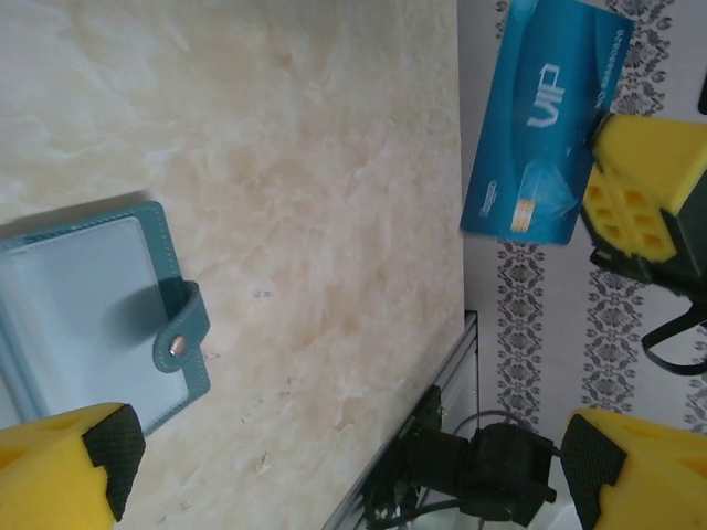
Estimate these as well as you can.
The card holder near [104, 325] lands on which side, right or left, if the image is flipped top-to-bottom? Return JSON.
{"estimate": "left"}
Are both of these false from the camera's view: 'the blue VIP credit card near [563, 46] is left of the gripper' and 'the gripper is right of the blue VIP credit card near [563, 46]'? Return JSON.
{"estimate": "yes"}
